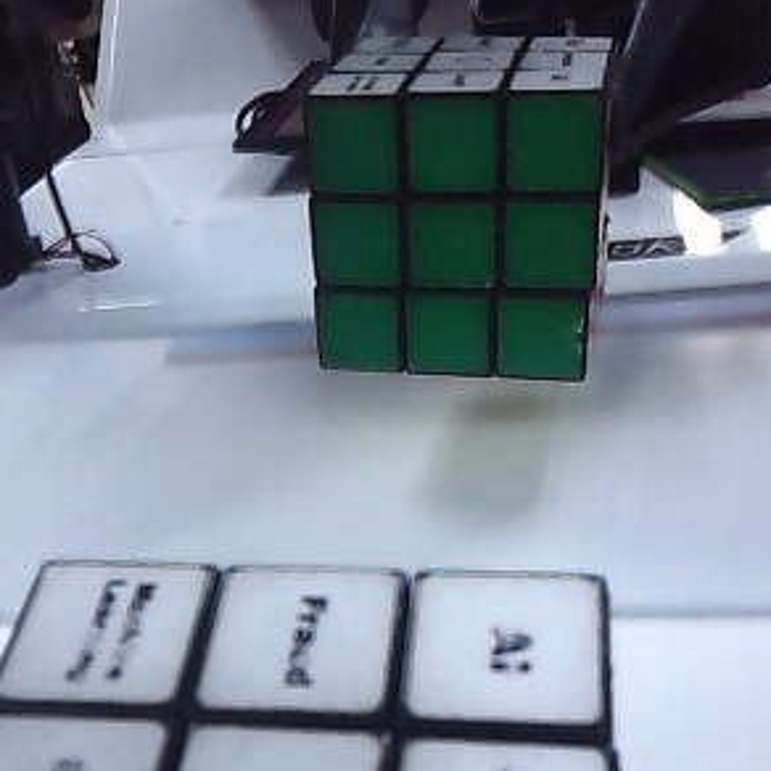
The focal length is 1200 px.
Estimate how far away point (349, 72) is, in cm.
23.0
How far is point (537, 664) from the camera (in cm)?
10.6
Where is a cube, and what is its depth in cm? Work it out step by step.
Pixel: (349, 106)
Opposite edges: (351, 190), (356, 74)
Span in pixels = sqrt((356 - 351)**2 + (190 - 74)**2) = 116 px
Actual span ~ 2.2 cm
Depth = focal length * actual span / span in pixels = 1200 * 2.2 / 116 = 22.8 cm
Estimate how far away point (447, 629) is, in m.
0.109
